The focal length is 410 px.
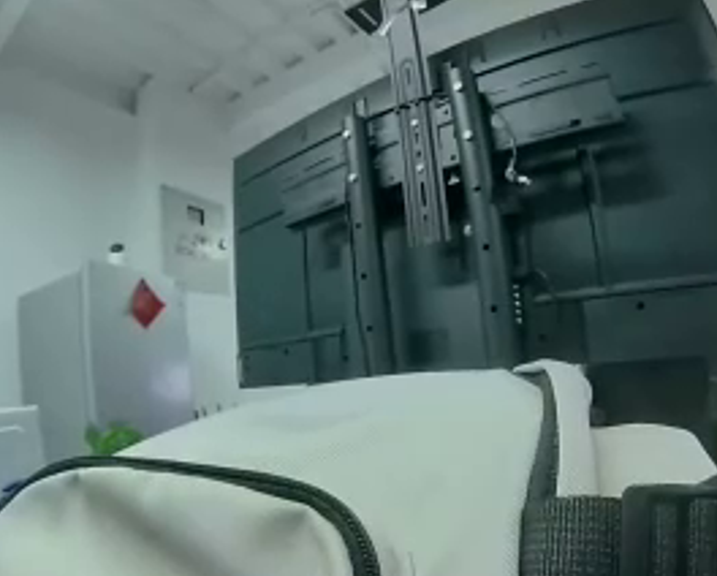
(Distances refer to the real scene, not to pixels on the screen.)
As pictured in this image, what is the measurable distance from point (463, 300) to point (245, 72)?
8.127 ft

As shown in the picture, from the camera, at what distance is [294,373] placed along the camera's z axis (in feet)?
3.076

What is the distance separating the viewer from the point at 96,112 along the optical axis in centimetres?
213.7

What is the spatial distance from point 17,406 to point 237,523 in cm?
201.0

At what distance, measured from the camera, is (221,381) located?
88.99 inches

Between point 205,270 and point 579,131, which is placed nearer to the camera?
point 579,131

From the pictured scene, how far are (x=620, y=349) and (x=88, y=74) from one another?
2.866 meters

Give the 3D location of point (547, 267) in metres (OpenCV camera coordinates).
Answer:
(0.317, -0.043, 0.665)

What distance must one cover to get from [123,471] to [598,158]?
2.527 ft

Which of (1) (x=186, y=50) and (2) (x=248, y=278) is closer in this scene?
(2) (x=248, y=278)

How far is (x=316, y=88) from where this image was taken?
2486 millimetres

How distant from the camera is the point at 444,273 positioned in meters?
0.747

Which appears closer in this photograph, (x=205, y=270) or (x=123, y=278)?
(x=123, y=278)

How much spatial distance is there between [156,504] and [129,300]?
158.7 centimetres

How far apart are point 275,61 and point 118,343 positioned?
1.983 metres

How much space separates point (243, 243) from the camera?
1.160 metres

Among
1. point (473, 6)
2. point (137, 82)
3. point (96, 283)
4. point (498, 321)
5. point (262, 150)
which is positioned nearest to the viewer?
point (498, 321)

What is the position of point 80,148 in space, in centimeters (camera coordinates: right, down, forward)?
(-148.8, -81.5, 200.8)

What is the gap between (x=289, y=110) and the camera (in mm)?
2581

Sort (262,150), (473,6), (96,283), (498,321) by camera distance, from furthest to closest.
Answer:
(473,6) > (96,283) > (262,150) > (498,321)

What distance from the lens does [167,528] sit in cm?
12.4

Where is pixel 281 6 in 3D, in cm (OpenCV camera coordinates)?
(-41.2, -153.9, 209.0)

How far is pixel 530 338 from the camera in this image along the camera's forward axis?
65.3cm
